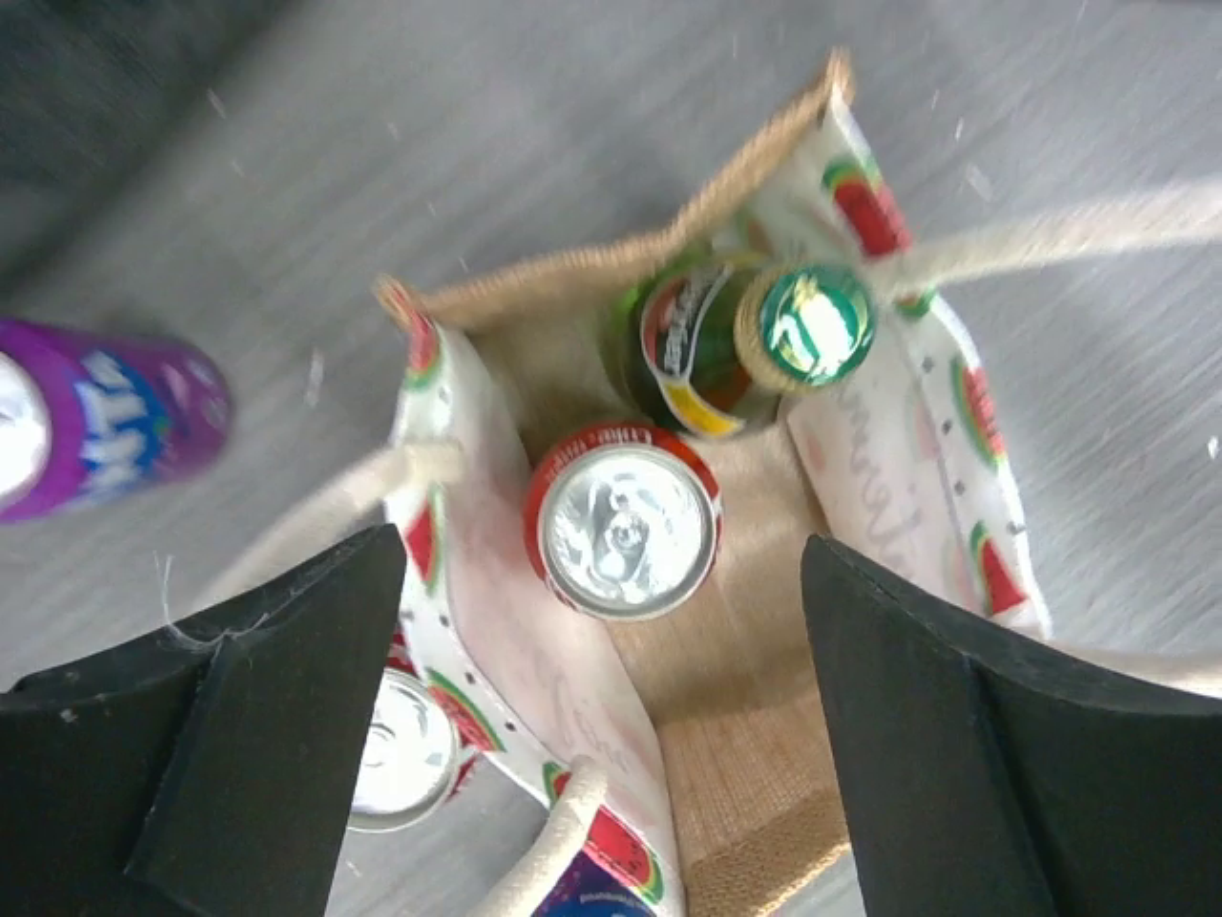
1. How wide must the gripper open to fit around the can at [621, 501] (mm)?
59
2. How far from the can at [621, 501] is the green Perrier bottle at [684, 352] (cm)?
4.9
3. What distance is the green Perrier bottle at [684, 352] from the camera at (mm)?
210
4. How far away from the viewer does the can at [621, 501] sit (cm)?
22.6
